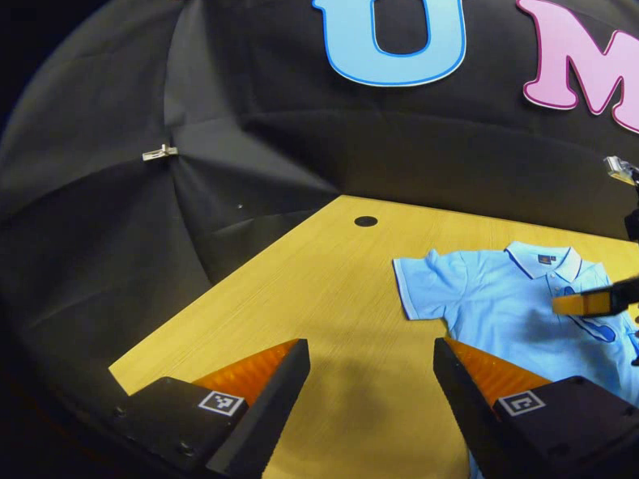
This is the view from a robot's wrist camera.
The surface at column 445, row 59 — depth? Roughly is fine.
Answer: 31 cm
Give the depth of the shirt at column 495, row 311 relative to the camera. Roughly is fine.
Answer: 27 cm
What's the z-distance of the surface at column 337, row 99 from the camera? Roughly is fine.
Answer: 47 cm
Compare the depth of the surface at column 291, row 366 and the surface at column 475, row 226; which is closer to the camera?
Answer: the surface at column 291, row 366
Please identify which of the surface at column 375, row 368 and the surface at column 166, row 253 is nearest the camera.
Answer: the surface at column 375, row 368
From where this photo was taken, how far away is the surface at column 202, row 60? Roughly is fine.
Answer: 51 cm
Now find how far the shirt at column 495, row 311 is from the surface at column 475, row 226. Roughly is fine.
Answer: 26 cm
